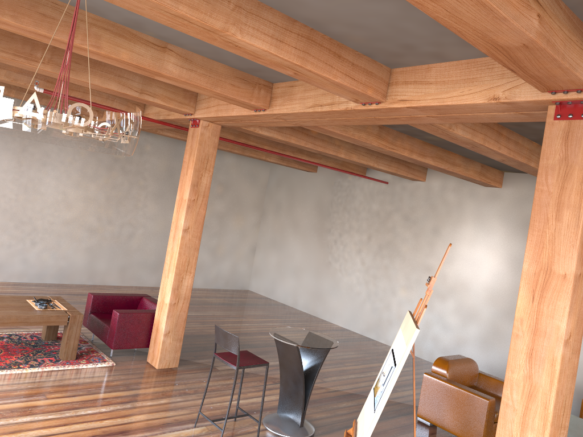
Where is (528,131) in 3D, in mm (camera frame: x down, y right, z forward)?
(-652, 2429, 5180)

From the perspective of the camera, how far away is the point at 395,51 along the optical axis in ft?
11.5

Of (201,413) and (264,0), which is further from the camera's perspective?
(201,413)

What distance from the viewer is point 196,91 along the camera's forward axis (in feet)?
15.5

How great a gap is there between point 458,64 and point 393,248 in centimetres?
655

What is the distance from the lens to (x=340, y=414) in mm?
5690

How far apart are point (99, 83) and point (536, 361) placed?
15.6 feet

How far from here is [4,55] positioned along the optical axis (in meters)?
4.76

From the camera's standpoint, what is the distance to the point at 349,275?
10.4 m

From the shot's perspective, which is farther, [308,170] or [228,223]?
[228,223]

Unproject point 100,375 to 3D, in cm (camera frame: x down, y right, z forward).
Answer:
(201, -213, 562)

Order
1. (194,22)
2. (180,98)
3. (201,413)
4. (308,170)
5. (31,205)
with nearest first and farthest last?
(194,22) < (201,413) < (180,98) < (31,205) < (308,170)

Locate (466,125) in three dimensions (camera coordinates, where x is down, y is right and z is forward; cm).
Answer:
(-65, 162, 468)

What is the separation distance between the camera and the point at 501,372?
781 centimetres

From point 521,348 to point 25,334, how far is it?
5959 millimetres

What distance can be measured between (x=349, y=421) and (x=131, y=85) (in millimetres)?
4415

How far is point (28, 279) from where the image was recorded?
9.41 m

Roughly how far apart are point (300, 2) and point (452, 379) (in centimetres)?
479

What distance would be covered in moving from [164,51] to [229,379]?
3986 mm

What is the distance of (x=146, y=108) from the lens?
7191 millimetres

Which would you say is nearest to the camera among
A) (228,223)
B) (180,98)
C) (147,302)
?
(180,98)

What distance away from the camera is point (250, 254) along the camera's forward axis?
501 inches
